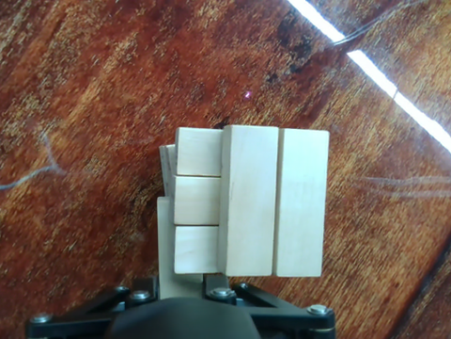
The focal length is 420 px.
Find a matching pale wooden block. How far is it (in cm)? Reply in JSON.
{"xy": [303, 142], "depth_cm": 21.8}
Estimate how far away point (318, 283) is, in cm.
33.2
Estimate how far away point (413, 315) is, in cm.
34.7
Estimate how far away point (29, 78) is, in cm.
29.2
